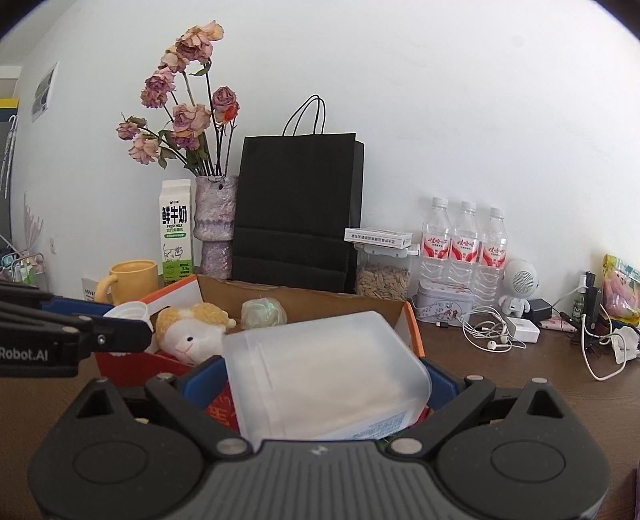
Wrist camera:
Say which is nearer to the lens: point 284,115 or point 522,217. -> Point 522,217.
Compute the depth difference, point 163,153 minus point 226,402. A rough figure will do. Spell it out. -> Thirteen inches.
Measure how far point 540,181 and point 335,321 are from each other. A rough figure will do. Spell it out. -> Twenty-five inches.
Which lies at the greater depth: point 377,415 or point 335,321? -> Point 335,321.
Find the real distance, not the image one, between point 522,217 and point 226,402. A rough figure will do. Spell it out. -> Twenty-five inches.
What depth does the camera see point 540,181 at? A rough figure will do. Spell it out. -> Nineteen inches.
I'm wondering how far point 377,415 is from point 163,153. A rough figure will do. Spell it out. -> Twenty-seven inches.
